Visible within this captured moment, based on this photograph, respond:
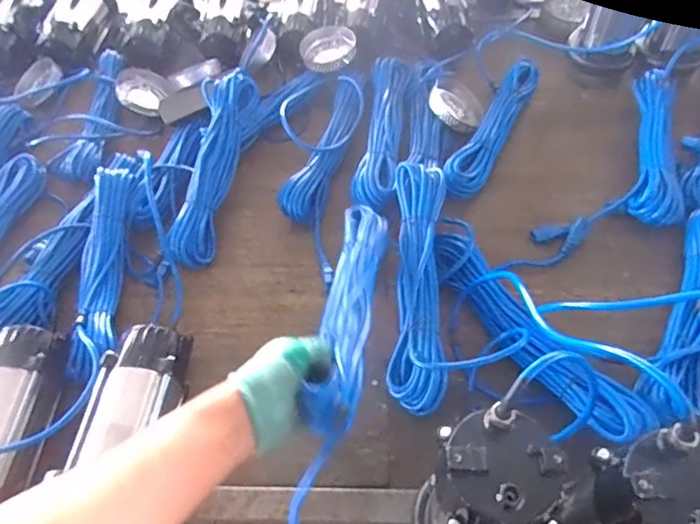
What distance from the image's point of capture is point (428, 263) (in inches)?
27.65

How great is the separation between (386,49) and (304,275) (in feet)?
2.050

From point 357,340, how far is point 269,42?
697mm

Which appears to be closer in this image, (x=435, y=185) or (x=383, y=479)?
(x=383, y=479)

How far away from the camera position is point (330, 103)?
96.7cm

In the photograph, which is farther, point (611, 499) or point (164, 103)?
point (164, 103)

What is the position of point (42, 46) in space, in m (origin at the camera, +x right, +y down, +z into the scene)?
(-0.614, -0.431, 1.047)

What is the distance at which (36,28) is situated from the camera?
1064 mm

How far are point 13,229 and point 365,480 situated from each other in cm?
67.6

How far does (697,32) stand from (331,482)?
0.969 metres

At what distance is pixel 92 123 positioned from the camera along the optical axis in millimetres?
941

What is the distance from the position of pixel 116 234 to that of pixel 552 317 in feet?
2.180

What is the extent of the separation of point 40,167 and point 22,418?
18.44 inches

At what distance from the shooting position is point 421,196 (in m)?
0.744

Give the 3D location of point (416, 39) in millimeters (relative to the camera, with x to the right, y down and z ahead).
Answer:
(146, -487, 1149)

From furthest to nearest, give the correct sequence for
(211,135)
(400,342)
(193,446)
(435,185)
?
1. (211,135)
2. (435,185)
3. (400,342)
4. (193,446)

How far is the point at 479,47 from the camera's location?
100.6 cm

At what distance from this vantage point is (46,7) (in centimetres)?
112.5

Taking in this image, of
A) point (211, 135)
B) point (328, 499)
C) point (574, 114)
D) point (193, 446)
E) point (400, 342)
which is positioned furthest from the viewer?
point (574, 114)

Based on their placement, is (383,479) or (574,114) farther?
(574,114)

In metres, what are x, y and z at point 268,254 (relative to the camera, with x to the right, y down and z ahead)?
(-0.122, -0.011, 0.786)

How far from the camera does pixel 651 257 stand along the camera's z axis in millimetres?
776

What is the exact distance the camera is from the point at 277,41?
101.1 cm
